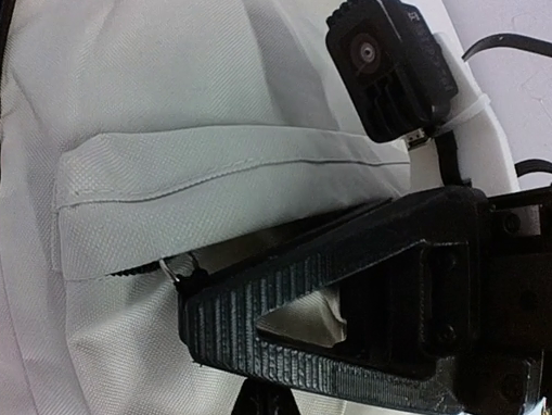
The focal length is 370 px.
whether point <209, 325> is farther from the viewer than point <480, 15>
Answer yes or no.
Answer: No.
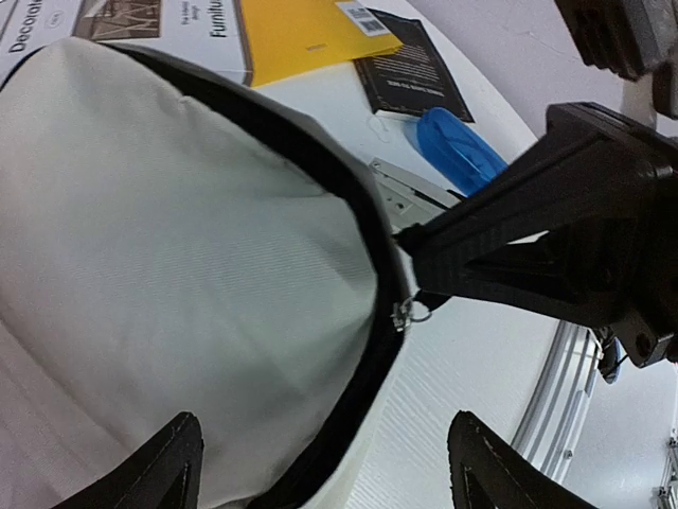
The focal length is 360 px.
whether point <43, 76> is farther from the viewer than point <297, 95>
Answer yes or no.
Answer: No.
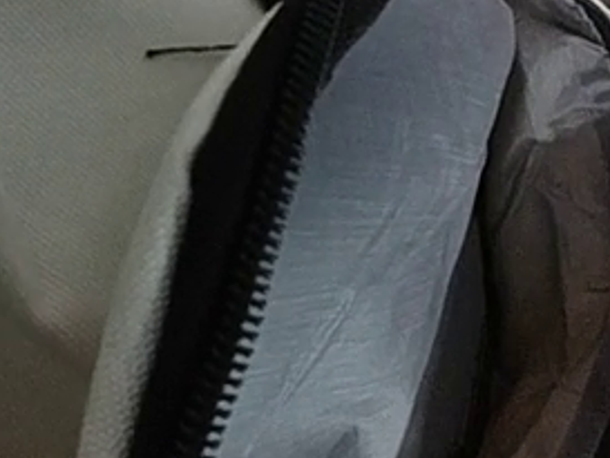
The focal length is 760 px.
whether point <249, 63> is farther from the viewer than point <573, 360>
Answer yes or no.
Answer: No.
